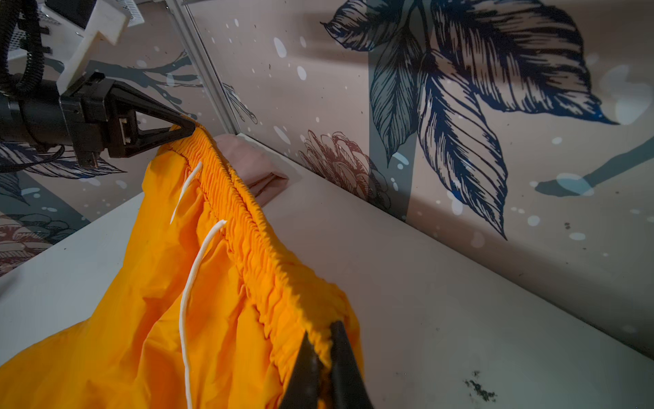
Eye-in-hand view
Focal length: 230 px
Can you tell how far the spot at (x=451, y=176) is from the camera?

It's 32.2 centimetres away.

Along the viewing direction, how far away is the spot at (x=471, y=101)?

Maybe 25.5 centimetres.

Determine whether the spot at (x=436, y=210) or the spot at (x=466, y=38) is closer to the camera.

The spot at (x=466, y=38) is closer.

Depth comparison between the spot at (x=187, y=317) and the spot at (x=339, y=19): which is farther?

The spot at (x=339, y=19), I'd say.

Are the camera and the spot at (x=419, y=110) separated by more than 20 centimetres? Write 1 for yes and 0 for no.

1

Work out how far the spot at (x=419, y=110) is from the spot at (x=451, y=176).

It's about 9.6 centimetres.

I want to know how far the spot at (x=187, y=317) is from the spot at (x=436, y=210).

It comes to 35.4 centimetres.

